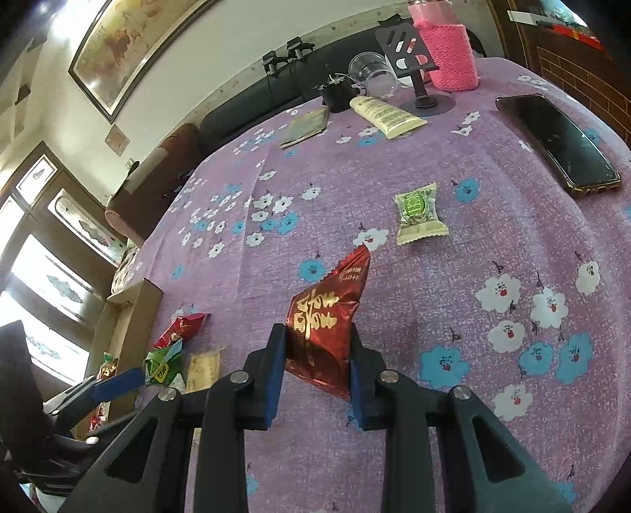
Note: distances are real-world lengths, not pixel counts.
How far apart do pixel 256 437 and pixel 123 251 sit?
11.743 ft

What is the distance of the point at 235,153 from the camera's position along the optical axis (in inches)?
20.15

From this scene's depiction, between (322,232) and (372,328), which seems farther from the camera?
(322,232)

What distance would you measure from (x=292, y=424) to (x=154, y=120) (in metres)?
2.356

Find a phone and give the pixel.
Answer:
(560, 141)

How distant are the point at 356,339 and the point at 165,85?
2165mm

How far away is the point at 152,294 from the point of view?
0.283 meters

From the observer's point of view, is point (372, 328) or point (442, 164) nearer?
point (372, 328)

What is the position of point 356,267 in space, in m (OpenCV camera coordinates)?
(0.020, 0.000, 0.113)

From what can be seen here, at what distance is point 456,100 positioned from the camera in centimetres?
22.3

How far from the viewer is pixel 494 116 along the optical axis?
16.8 cm

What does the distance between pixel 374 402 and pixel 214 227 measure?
31.3 cm

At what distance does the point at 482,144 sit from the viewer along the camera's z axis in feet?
0.526

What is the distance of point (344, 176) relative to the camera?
23.2 cm

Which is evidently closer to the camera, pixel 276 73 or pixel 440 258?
pixel 440 258

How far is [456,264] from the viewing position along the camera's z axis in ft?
0.424

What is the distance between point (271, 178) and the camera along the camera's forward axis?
0.313m

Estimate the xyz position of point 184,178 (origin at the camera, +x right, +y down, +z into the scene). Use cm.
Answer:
(-84.3, -57.4, 133.0)
